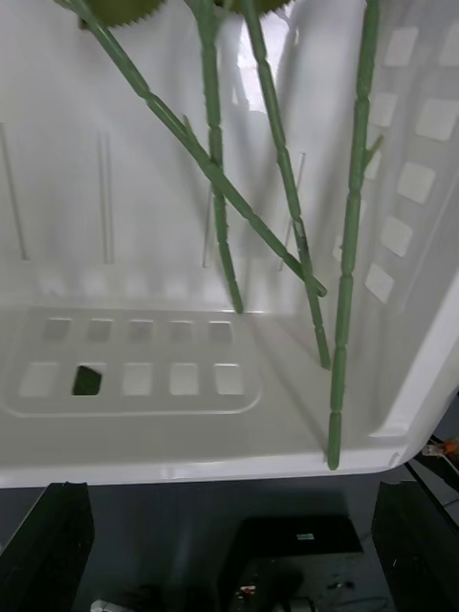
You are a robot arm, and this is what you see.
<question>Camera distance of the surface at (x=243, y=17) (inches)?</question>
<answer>around 6.8 in</answer>
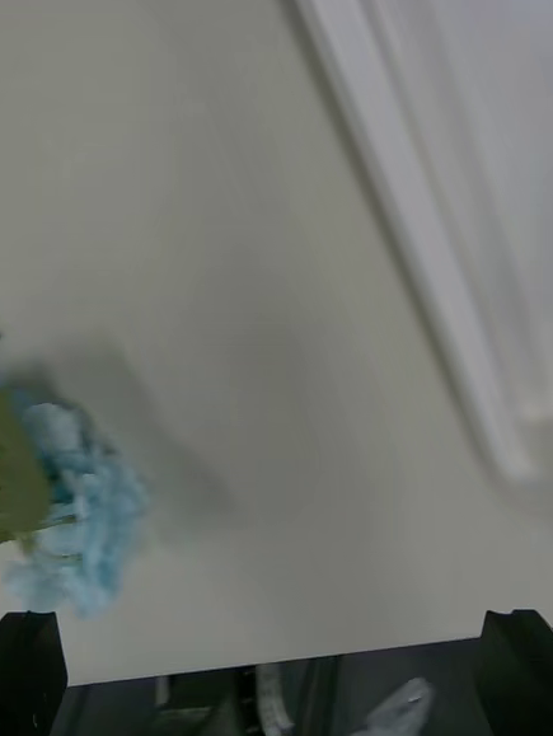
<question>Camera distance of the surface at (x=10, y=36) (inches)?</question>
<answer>around 8.0 in</answer>
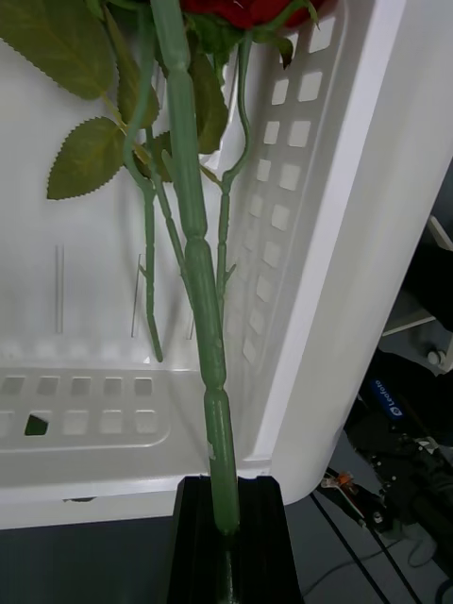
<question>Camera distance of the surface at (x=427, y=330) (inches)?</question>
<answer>around 58.7 in</answer>
